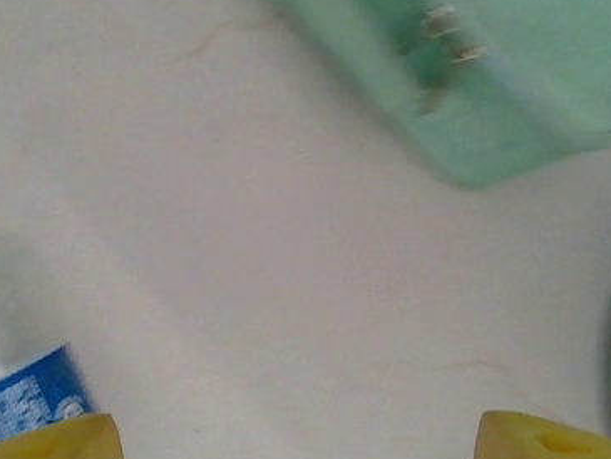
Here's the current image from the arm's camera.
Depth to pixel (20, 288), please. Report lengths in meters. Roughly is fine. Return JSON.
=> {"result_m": 0.26}
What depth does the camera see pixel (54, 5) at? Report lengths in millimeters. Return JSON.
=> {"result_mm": 293}
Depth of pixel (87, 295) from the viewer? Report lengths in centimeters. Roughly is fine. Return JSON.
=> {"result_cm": 27}
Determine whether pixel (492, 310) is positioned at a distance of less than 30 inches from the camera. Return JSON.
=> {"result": true}
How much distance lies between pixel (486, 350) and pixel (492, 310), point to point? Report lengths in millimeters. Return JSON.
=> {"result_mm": 23}
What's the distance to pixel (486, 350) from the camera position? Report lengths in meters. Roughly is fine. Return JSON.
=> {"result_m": 0.36}
